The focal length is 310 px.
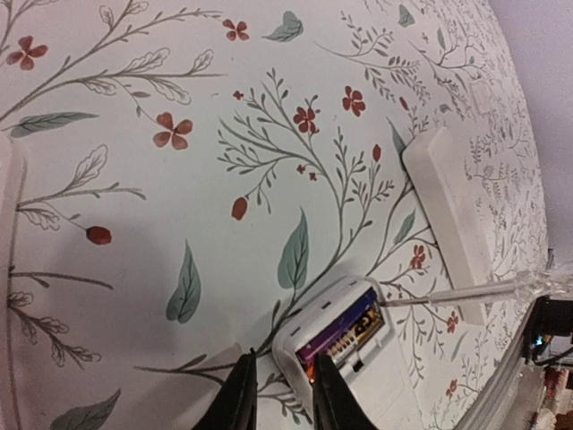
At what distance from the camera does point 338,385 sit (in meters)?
0.071

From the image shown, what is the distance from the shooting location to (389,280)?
0.496 ft

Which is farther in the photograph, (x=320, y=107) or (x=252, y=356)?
(x=320, y=107)

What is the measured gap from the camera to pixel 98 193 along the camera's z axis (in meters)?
0.083

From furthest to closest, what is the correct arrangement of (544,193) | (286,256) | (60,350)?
(544,193)
(286,256)
(60,350)

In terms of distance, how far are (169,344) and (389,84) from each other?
17.5 cm

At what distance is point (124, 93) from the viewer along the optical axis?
0.088m

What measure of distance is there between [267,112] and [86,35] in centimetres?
7.7

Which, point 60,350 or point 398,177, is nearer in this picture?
point 60,350

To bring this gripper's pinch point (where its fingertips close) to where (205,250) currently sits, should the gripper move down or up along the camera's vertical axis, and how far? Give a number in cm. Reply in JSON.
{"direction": "up", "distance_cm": 3.9}

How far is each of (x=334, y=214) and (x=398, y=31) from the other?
15.2cm

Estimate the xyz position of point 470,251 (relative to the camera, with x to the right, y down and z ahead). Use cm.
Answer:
(11.7, 2.5, 16.7)

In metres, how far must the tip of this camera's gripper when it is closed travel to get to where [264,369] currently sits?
0.019

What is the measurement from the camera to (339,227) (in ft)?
0.440

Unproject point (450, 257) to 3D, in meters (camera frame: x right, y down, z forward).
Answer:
(0.106, 0.029, 0.174)

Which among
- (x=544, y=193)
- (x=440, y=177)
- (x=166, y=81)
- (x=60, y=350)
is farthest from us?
(x=544, y=193)

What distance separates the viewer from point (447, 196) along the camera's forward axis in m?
0.152

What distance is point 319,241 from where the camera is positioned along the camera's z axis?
0.417ft

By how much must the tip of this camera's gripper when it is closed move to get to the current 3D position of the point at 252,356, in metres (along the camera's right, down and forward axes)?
(-0.010, -0.005, -0.003)

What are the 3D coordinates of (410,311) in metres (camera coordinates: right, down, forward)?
(0.073, 0.058, 0.161)

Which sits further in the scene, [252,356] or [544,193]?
[544,193]

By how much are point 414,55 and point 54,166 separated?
22.7 cm

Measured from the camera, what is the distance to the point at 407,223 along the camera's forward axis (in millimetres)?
163

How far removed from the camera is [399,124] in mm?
167

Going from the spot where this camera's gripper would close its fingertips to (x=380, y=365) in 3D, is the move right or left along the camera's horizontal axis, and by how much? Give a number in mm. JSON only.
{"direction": "right", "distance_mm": 43}

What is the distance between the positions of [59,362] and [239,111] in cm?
10.9

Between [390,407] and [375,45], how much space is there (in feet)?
0.667
